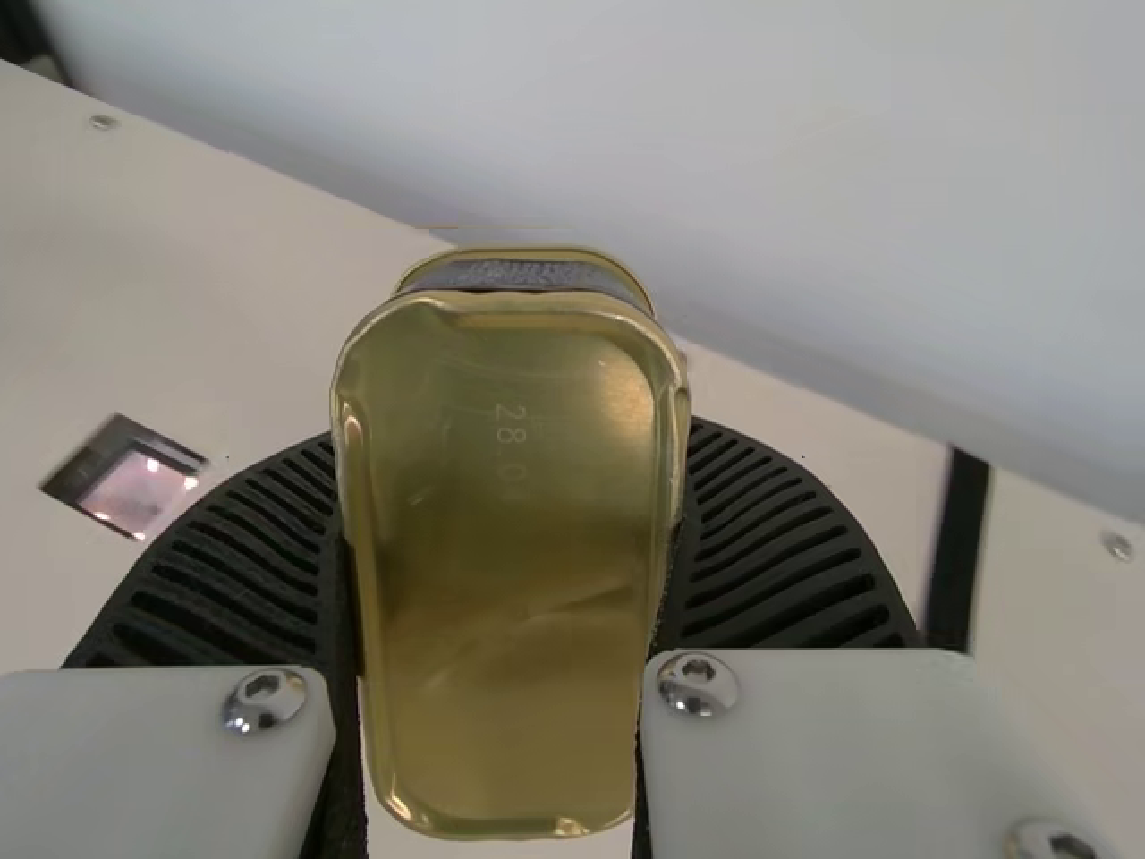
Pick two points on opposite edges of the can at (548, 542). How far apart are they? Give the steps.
Real size ≈ 4.2 cm
Endpoints: (352, 546), (670, 540)
Size in the image = √((670 − 352)² + (546 − 540)²) = 318 px
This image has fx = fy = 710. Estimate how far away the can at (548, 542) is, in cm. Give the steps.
Depth = focal length × real size ÷ size in the image = 710 × 4.2 ÷ 318 = 9.4 cm
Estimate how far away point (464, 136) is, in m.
0.45
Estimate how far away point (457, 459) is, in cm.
9.1
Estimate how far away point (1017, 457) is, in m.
0.43
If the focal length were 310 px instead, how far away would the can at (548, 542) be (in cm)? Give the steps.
Depth = focal length × real size ÷ size in the image = 310 × 4.2 ÷ 318 = 4.1 cm
